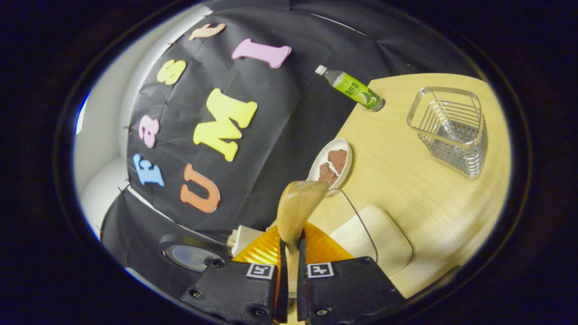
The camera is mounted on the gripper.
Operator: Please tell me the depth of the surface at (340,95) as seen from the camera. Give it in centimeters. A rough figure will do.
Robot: 61cm, roughly.
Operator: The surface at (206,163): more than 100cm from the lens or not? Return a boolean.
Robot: False
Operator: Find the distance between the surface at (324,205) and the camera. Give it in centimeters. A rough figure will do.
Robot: The camera is 43cm from the surface at (324,205).
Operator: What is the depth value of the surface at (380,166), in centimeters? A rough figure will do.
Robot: 29cm, roughly.
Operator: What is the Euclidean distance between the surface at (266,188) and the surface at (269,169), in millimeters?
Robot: About 123mm, straight-line.
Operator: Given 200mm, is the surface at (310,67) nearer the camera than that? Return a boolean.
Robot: False
